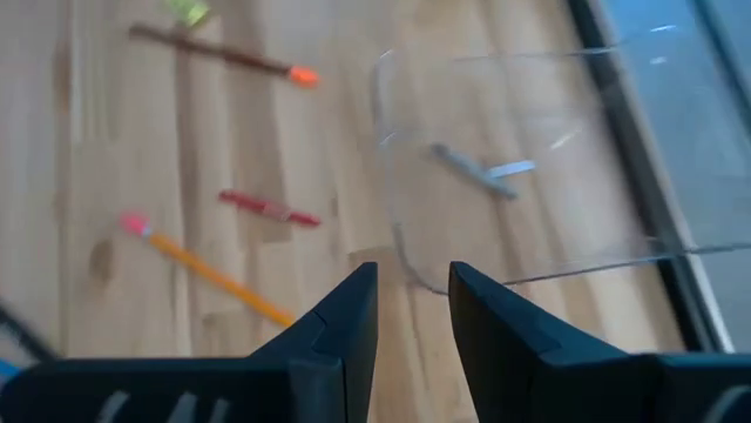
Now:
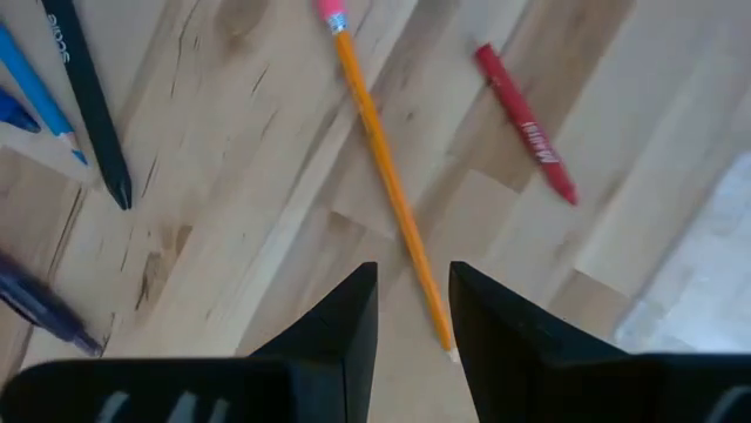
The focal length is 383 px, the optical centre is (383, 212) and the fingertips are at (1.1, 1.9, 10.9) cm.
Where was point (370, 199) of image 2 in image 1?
[217, 296]
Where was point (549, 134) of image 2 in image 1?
[282, 203]
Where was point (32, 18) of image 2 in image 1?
out of view
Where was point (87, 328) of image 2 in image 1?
out of view
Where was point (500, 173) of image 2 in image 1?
[274, 237]
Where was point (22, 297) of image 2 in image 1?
out of view
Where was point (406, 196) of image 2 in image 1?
[235, 281]
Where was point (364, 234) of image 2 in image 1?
[227, 317]
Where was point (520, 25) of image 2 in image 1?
[234, 171]
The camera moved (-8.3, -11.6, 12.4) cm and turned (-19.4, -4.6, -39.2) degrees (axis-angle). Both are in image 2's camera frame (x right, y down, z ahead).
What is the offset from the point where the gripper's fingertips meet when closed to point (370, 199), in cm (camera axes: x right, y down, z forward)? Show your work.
In image 1: (217, 296)
Lens distortion: small
With the camera's turn undone = (217, 296) rotated by (19.4, 4.6, 39.2) degrees = (274, 60)
Disparity in y = 60 − 199 = -139 px
Pixels from centre = 60 − 212 = -152 px
Depth = (focal length × move down − pixels from centre × move ahead) / disparity = (383 × (-11.6) − (-152) × 12.4) / (-139) = (-4442.8 − (-1884.8)) / (-139) = -2558 / (-139) = 18.4 cm
Right of the camera = (x − centre x) × depth / focal length = (370 − 383) × 18.4 / 383 = -0.6 cm
Down from the camera = (y − centre y) × depth / focal length = (199 − 212) × 18.4 / 383 = -0.6 cm
Offset = (right, down, depth) − fingertips = (-0.6, -0.6, 18.4) − (1.1, 1.9, 10.9) = (-1.7, -2.5, 7.5) cm
If I closed now, would that point be between the fingertips? no
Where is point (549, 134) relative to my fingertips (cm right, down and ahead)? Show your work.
In image 1: (282, 203)
Lens distortion: small
With the camera's turn undone = (282, 203) rotated by (19.4, 4.6, 39.2) degrees = (380, 20)
Disparity in x = 380 − 549 = -169 px
Pixels from centre = 380 − 383 = -3 px
Depth = (focal length × move right − pixels from centre × move ahead) / disparity = (383 × (-8.3) − (-3) × 12.4) / (-169) = (-3178.9 − (-37.2)) / (-169) = -3141.7 / (-169) = 18.6 cm
Right of the camera = (x − centre x) × depth / focal length = (549 − 383) × 18.6 / 383 = 8.1 cm
Down from the camera = (y − centre y) × depth / focal length = (134 − 212) × 18.6 / 383 = -3.8 cm
Offset = (right, down, depth) − fingertips = (8.1, -3.8, 18.6) − (1.1, 1.9, 10.9) = (7.0, -5.7, 7.7) cm
If I closed now, would that point be between the fingertips? no
